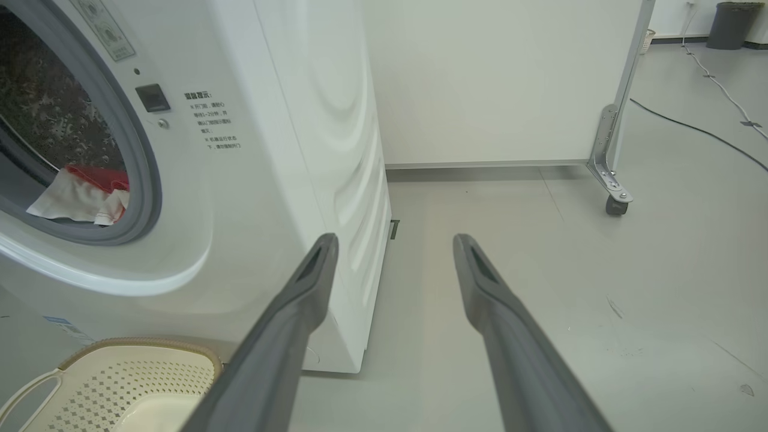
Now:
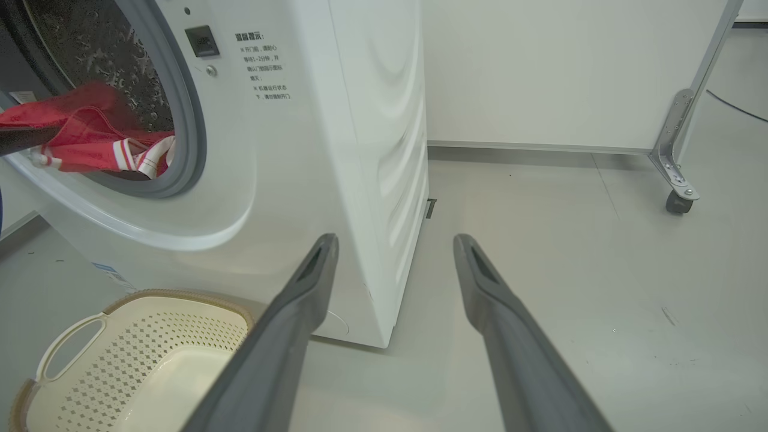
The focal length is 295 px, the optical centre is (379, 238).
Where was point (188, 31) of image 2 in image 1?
[138, 89]
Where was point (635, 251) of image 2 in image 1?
[583, 253]
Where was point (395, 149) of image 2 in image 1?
[351, 178]
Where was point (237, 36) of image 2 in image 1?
[187, 95]
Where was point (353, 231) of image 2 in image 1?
hidden
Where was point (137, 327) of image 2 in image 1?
[96, 380]
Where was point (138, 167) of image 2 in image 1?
[93, 216]
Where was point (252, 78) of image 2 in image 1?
[203, 131]
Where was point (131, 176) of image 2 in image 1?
[86, 225]
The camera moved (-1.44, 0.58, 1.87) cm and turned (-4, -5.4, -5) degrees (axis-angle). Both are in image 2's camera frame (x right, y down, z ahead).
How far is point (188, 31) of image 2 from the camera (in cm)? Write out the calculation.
In image 1: (138, 89)
Lens distortion: small
Corrected for the turn = (138, 89) rotated by (4, 5.4, 5) degrees = (187, 54)
Shift in y = 54 - 31 = 23 px
Pixels from centre = 54 - 238 = -184 px
Depth = (focal length * move down - pixels from centre * move ahead) / shift = (295 * 0.58 - (-184) * 1.87) / 23 = (171.1 - (-344.08)) / 23 = 515.18 / 23 = 22.4 cm
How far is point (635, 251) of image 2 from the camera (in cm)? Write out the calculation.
In image 1: (583, 253)
Lens distortion: too large to triangulate
Depth ~ 57.5 cm
